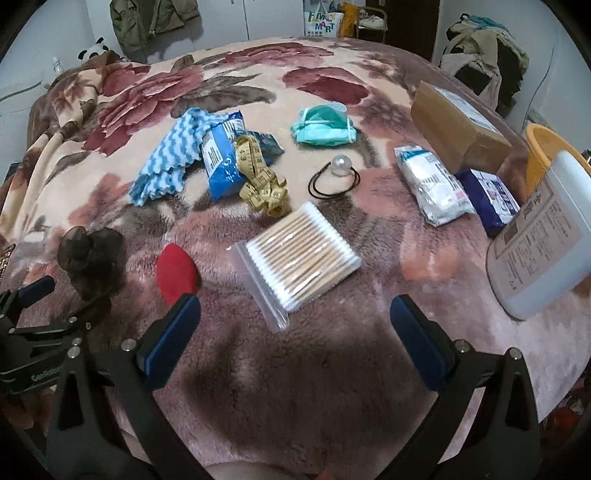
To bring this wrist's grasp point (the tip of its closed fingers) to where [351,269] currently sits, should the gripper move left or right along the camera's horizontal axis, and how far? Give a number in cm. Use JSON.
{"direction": "right", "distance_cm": 4.6}

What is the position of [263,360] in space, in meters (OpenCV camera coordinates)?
(-0.020, 0.089, 0.143)

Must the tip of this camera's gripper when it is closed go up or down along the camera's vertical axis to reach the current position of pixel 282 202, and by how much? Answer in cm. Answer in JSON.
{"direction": "up", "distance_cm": 6.4}

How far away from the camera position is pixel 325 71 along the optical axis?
42.6cm

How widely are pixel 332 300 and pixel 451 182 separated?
164mm

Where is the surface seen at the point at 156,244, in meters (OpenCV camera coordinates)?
(-0.144, 0.011, 0.212)

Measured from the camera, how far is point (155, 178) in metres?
0.216

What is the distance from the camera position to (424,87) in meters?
0.271

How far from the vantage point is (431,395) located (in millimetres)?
108

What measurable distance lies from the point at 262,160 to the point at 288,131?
0.115 m

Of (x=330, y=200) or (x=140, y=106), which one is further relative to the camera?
(x=140, y=106)

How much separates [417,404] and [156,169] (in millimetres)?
322

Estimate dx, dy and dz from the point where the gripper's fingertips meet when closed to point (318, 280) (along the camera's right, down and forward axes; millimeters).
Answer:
(20, -2, 41)

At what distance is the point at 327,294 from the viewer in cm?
17.6

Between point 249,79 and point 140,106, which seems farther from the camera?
point 140,106

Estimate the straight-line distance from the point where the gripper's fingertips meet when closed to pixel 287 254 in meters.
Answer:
0.057

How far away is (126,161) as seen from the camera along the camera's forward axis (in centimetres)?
33.2

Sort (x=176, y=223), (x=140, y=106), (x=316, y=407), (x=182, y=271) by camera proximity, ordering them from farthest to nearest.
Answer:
(x=140, y=106) > (x=176, y=223) > (x=182, y=271) > (x=316, y=407)

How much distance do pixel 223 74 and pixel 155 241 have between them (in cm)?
52.6

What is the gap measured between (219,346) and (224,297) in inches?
1.93

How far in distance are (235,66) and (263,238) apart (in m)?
0.610

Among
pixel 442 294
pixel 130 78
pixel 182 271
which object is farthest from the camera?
pixel 130 78

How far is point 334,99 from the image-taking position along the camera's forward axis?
0.332 m

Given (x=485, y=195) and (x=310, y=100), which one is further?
(x=310, y=100)

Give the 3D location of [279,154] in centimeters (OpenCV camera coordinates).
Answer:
(-1.5, -10.0, 26.8)

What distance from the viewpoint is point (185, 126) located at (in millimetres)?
231

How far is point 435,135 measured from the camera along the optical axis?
26.9cm
